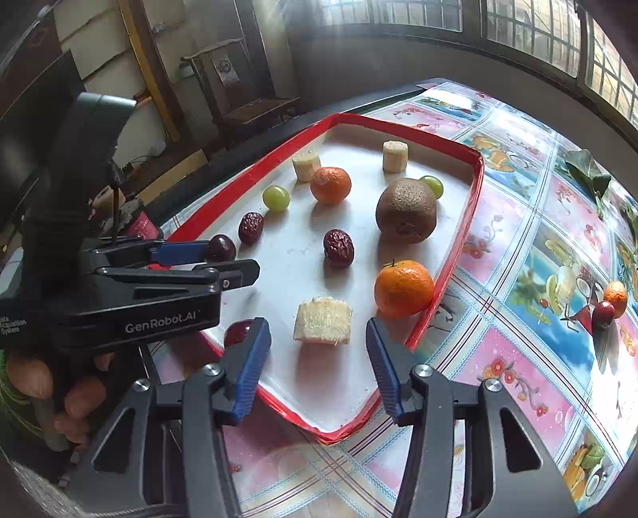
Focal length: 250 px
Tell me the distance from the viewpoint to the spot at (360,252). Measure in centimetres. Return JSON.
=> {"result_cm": 18.6}
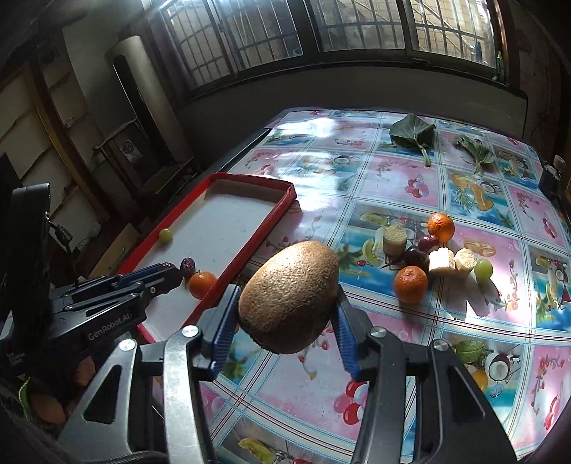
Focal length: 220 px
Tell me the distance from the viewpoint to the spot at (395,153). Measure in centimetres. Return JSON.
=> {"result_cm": 36.8}
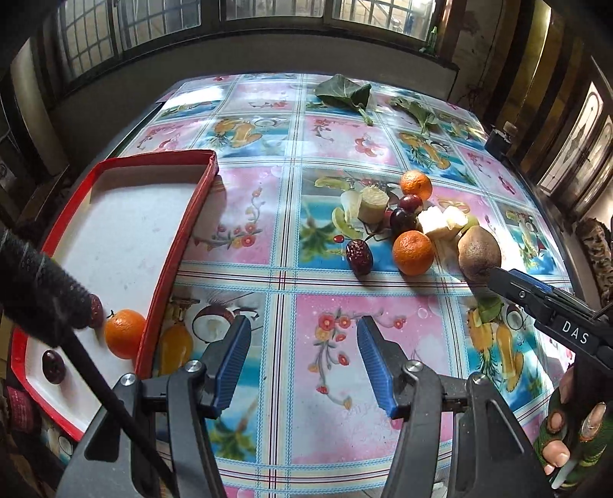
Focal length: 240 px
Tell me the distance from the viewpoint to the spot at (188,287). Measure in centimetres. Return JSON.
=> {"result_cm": 17.1}
